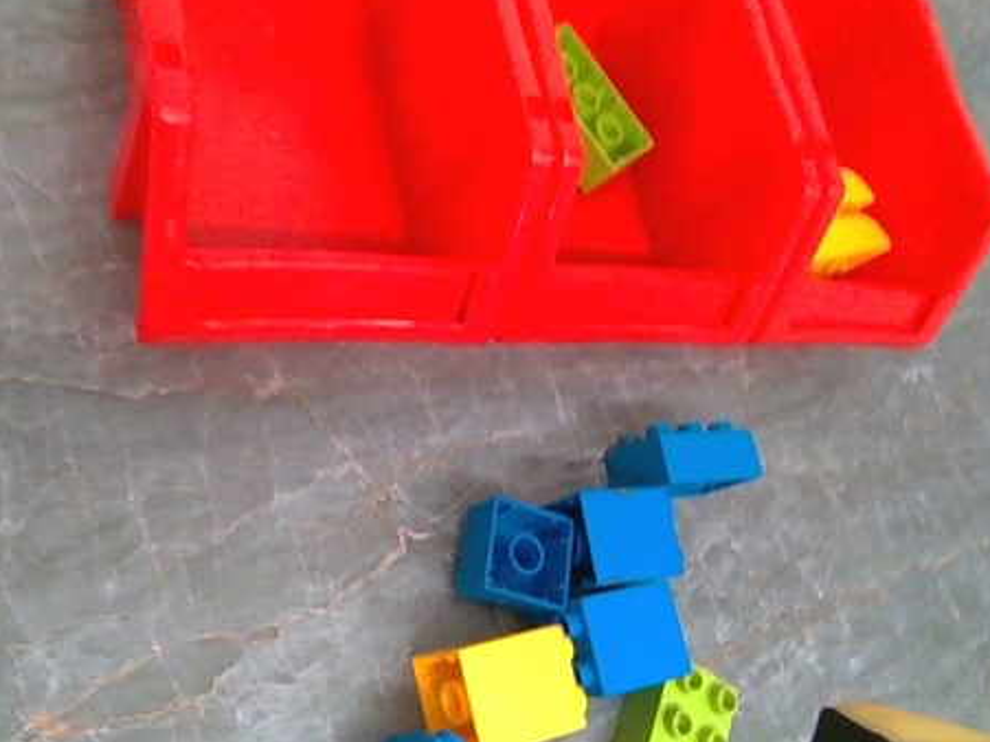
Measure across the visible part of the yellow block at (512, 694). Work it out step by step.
Real size: about 4.9 cm
Opposite edges: (421, 715), (575, 680)
Size in the image = sqrt((575 - 421)^2 + (715 - 680)^2) = 158 px
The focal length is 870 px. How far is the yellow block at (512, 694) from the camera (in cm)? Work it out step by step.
Depth = focal length * real size / size in the image = 870 * 4.9 / 158 = 27.0 cm
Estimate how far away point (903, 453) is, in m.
0.416
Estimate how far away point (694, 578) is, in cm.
34.0
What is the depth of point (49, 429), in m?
0.254
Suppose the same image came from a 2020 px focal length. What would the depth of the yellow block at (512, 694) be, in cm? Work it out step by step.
Depth = focal length * real size / size in the image = 2020 * 4.9 / 158 = 62.6 cm
